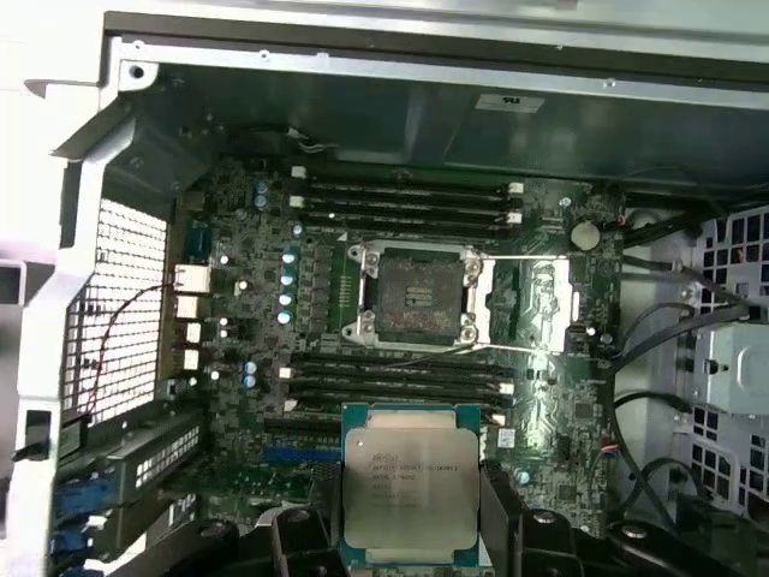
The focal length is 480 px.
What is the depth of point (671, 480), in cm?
34.7
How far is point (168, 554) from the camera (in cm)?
9.4
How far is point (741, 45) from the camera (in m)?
0.36
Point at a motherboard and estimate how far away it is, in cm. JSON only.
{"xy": [367, 283], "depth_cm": 33.3}
